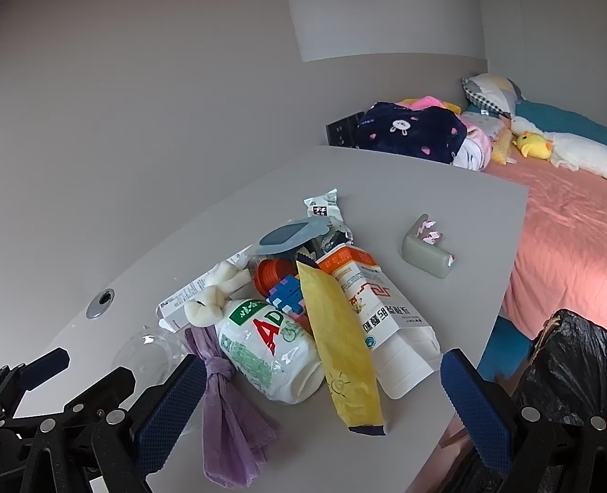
<question>does point (375,322) exceed 10 cm in distance from the camera</question>
<answer>yes</answer>
<question>Which one is more distant from the lens: point (136,331) or point (523,112)?</question>
<answer>point (523,112)</answer>
<question>Need the closer of point (245,368) and point (203,219) to the camera.</question>
<answer>point (245,368)</answer>
<question>What's the depth to point (111,275) in centimetres? Round it.</question>
<answer>41</answer>
<question>please estimate depth for point (482,196)
Use centimetres. Round it.</question>
<answer>37</answer>
